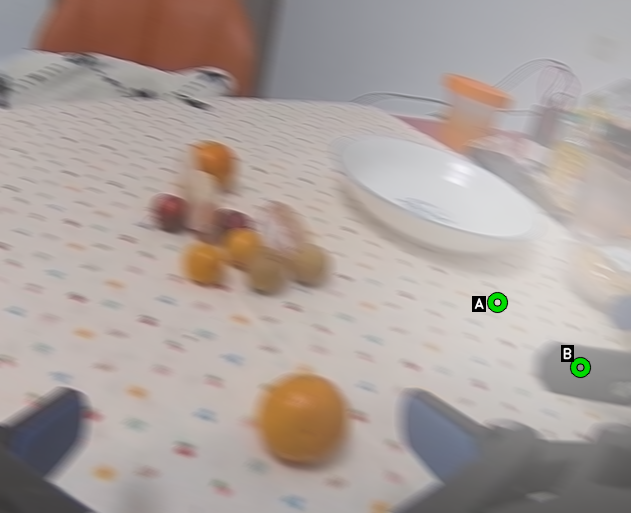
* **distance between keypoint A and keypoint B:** 22.2 cm
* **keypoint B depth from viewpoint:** 16.0 cm
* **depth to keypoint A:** 37.7 cm
